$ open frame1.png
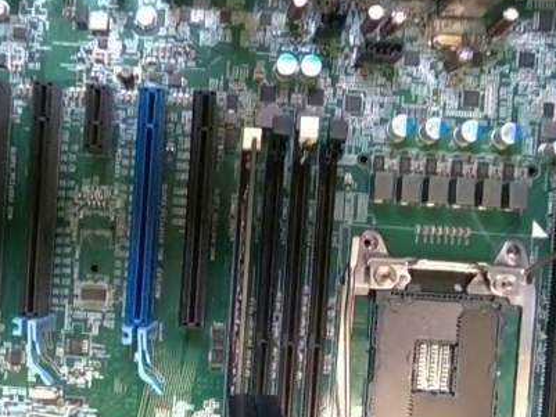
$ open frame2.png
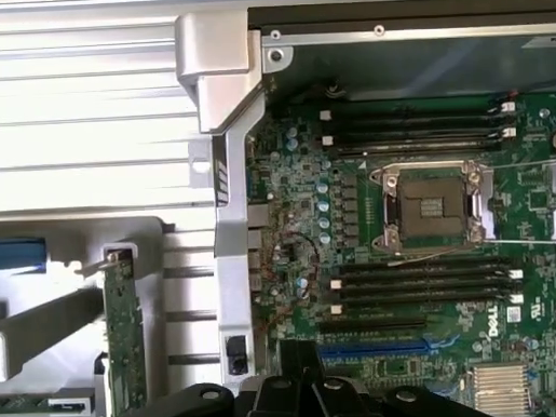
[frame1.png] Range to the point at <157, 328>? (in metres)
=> 0.208
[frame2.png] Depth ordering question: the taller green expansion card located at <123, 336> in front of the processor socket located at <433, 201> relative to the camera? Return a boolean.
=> True
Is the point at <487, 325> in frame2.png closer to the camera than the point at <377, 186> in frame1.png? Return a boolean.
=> False
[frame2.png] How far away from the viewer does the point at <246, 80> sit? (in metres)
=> 0.211
